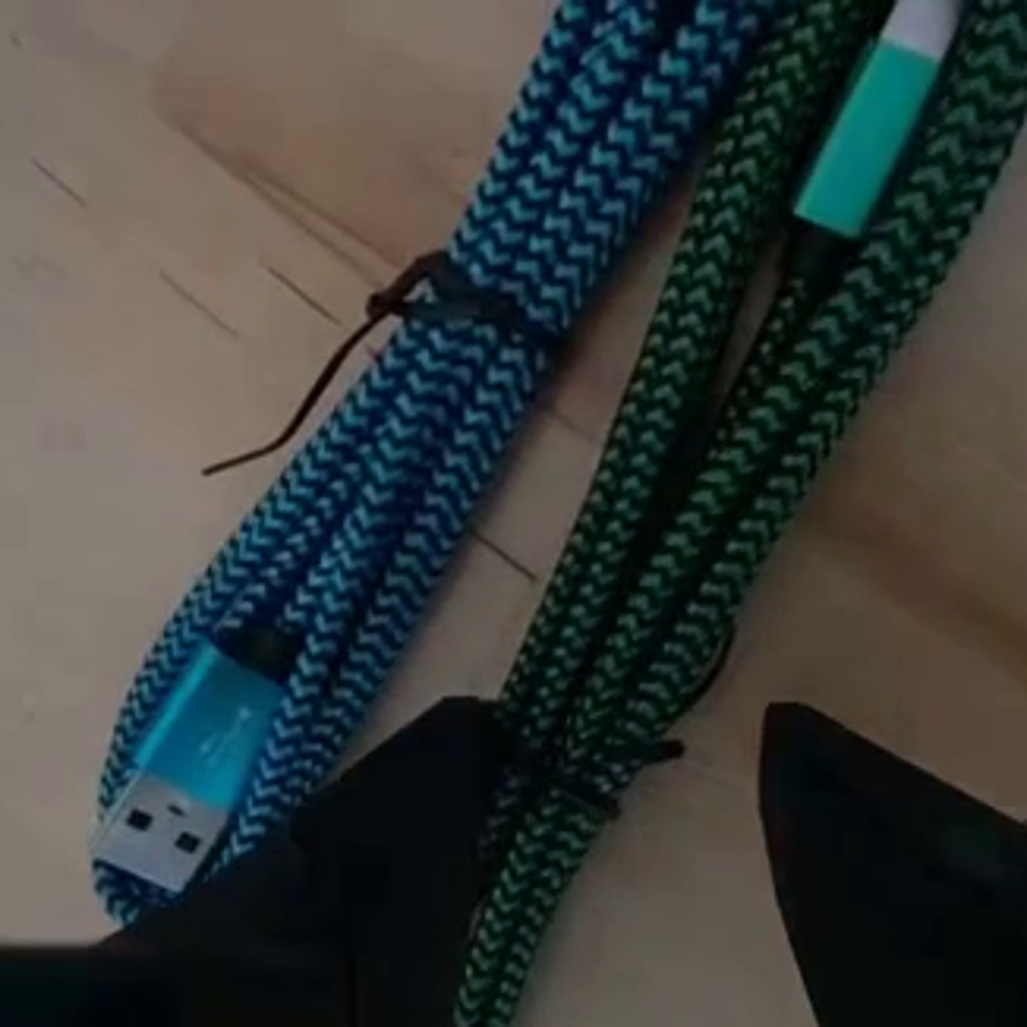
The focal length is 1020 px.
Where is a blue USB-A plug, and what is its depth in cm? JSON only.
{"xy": [209, 729], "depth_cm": 12.1}
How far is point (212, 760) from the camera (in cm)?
12.2
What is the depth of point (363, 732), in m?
0.126
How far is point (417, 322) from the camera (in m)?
0.109
